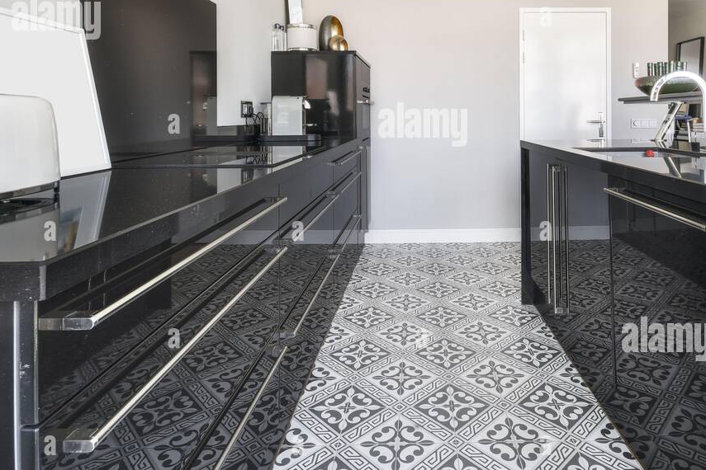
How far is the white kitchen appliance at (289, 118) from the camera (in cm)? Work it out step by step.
Opposite edges: (289, 96), (289, 136)
Real size ≈ 26.1 cm
Size in the image = 136 - 96 = 40 px
Focal length ≈ 510 px
Distance from the camera = focal length * real size / size in the image = 510 * 26.1 / 40 = 332.8 cm
